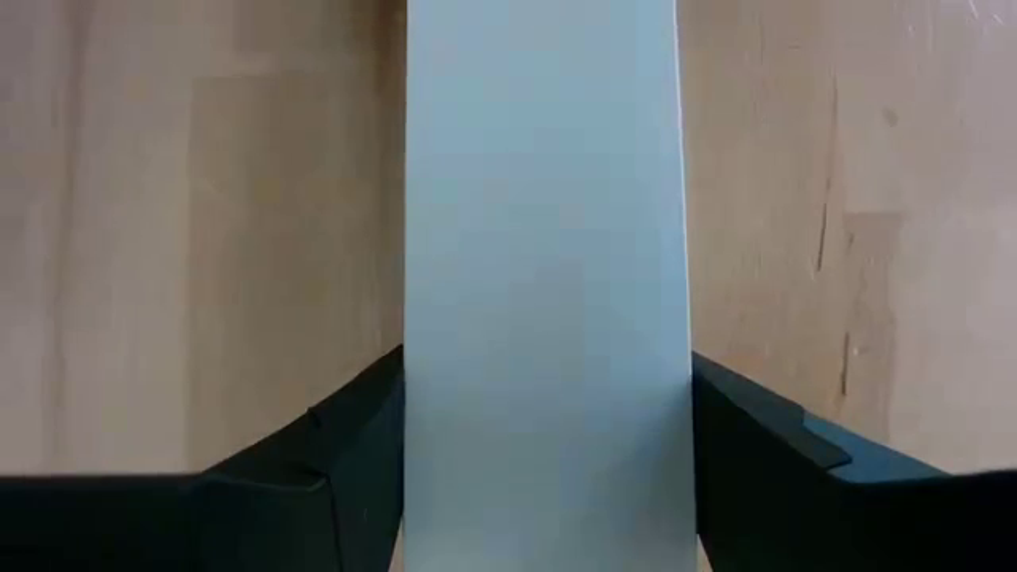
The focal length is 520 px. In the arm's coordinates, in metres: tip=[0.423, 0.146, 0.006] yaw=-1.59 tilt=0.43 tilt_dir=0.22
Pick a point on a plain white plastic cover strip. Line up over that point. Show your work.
Plain white plastic cover strip: pixel (549, 386)
Where the gripper would land: (557, 374)
Error right in the picture ≈ -0.001 m
Error up in the picture ≈ 0.001 m
Picture right, in the arm's axes = (cos(yaw), sin(yaw)) = (cos(-1.59), sin(-1.59)) = (-0.019, -1.000)
Picture up, in the arm's axes = (-sin(yaw), cos(yaw)) = (1.000, -0.019)
Move = error right × picture right + error up × picture up = -0.001 × (-0.019, -1.000) + 0.001 × (1.000, -0.019) = (0.001, 0.001) m
Goal = tip + move = (0.423, 0.146) + (0.001, 0.001) = (0.424, 0.147) m
Distance to move = √(0.001² + 0.001²) = 0.001 m
Lined up to begin with (within 0.02 m)? 0.001 < 0.02, so yes
